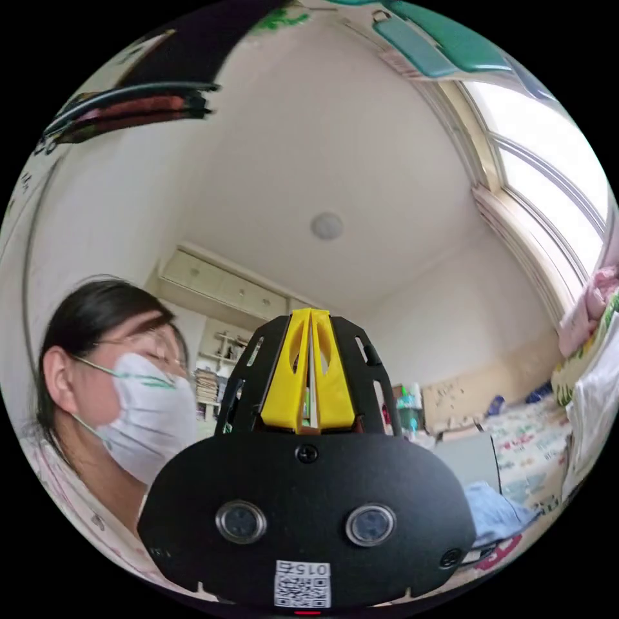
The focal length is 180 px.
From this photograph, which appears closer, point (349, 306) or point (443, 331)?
point (443, 331)

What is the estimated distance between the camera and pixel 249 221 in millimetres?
2877

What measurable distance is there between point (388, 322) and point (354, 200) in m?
2.543

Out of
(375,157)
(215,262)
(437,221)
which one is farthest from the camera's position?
(215,262)

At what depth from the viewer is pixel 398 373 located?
10.220 ft

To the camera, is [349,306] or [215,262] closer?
[215,262]

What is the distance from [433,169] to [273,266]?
343.8 centimetres

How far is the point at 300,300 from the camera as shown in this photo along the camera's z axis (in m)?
4.347

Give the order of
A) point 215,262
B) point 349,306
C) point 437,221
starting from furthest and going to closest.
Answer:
point 349,306
point 215,262
point 437,221

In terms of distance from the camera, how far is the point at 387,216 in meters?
2.679

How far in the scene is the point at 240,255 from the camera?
345.6 cm

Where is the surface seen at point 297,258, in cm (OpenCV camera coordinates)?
(-25.1, -109.2, 351.2)

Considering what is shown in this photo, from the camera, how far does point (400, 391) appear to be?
279.9 cm

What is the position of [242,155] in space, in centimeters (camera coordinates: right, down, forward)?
(-99.6, -231.4, 196.3)

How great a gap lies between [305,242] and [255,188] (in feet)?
4.253

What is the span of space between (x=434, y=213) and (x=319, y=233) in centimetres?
213.3

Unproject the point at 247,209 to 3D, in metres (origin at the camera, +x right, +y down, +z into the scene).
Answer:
(-1.063, -1.747, 2.696)

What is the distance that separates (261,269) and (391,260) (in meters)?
2.719

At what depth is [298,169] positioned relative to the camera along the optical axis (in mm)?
2182

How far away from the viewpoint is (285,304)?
4195mm

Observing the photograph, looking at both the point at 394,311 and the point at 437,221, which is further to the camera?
the point at 394,311

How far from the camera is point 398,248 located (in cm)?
317.7

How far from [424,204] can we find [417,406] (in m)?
3.335
